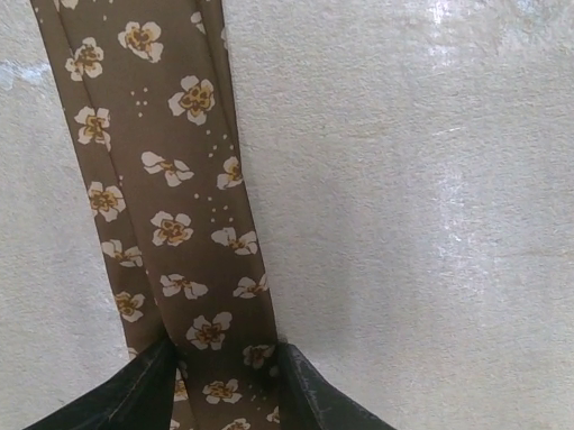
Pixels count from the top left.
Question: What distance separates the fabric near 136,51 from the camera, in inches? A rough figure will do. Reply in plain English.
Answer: The z-distance from the camera to the fabric is 5 in.

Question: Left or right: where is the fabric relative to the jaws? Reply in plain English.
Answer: Horizontally, the fabric is offset from the gripper to the left.

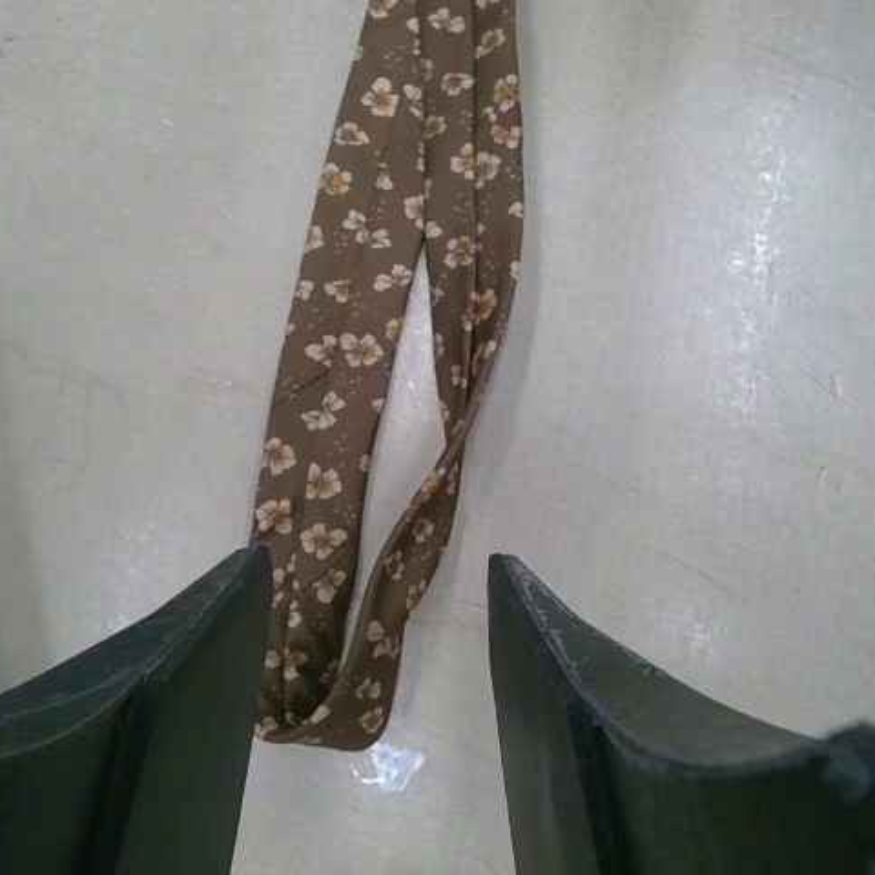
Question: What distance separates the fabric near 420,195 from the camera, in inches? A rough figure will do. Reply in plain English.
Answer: The z-distance from the camera to the fabric near 420,195 is 10 in.

